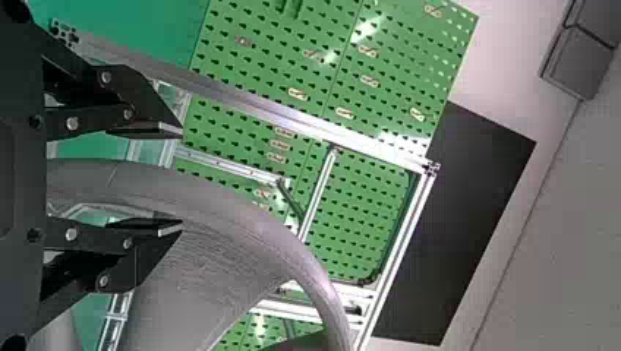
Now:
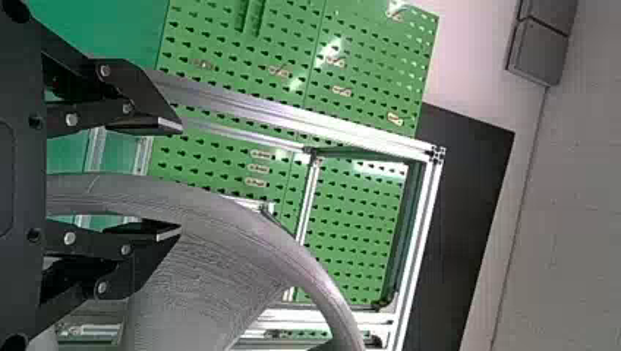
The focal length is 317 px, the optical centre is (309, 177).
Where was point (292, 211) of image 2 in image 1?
[306, 188]
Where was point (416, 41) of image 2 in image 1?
[451, 39]
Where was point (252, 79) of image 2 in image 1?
[285, 60]
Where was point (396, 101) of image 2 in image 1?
[421, 97]
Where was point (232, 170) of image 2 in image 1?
[256, 143]
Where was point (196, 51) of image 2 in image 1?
[237, 27]
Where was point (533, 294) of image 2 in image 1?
[524, 299]
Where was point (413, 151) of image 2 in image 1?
[412, 164]
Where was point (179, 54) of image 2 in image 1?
[220, 28]
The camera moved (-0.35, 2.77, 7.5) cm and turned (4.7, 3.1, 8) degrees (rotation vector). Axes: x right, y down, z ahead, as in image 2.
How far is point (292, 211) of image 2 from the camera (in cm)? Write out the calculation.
Match in image 1: (306, 188)
Lens distortion: small
Without the rotation = (306, 188) rotated by (-4.7, -3.1, -8) degrees = (292, 216)
Parallax in y = 216 - 211 = 5 px, too small to triangulate
Estimated depth ~ 117.6 cm
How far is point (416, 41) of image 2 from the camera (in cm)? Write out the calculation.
Match in image 1: (451, 39)
Lens distortion: small
Without the rotation = (451, 39) rotated by (-4.7, -3.1, -8) degrees = (409, 55)
Parallax in y = 55 - 41 = 14 px
Pixels from centre = 55 - 177 = -122 px
Depth = (focal length * move down - pixels from centre * move ahead) / parallax = (317 * 2.77 - (-122) * 7.5) / 14 = (878.09 - (-915)) / 14 = 1793.09 / 14 = 128.1 cm
